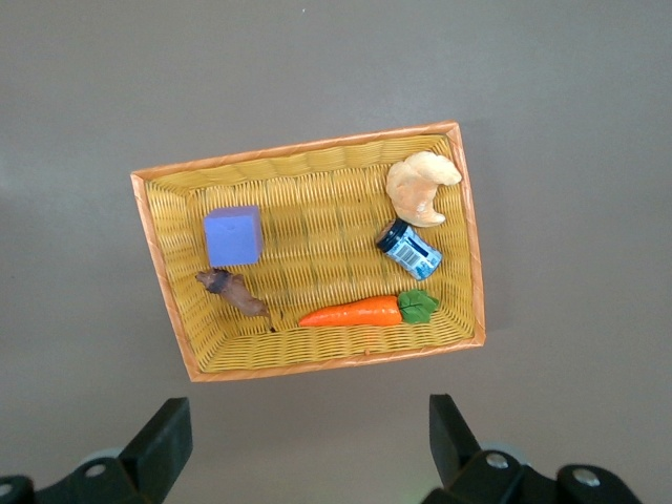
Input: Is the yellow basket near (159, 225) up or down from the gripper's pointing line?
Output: up
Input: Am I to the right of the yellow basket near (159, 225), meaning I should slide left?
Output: Yes.
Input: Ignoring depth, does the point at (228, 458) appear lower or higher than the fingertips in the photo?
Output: Lower.
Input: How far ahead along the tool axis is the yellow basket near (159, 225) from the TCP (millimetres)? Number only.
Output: 345
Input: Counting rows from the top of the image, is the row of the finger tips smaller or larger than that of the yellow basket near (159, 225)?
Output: Larger.
